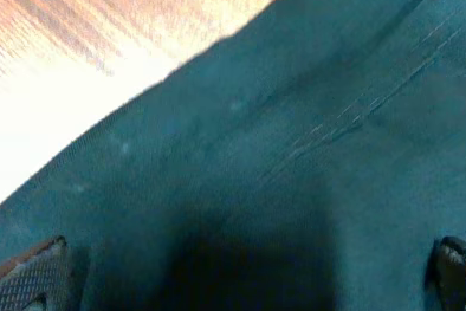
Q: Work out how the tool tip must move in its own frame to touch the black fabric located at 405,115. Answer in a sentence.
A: I can touch the black fabric located at 405,115 with my fingertips by moving 5.8 cm right, 0.9 cm up and 6.3 cm forward.
